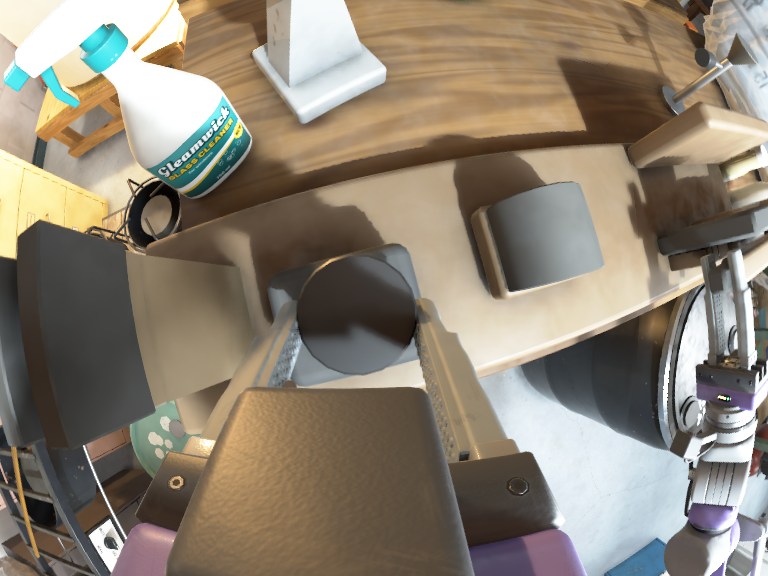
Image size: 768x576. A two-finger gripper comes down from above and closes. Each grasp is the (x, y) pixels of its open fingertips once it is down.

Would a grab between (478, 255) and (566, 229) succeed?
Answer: No

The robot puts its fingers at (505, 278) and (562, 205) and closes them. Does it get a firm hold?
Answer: No

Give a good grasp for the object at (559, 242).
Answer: [[528, 187], [561, 288]]

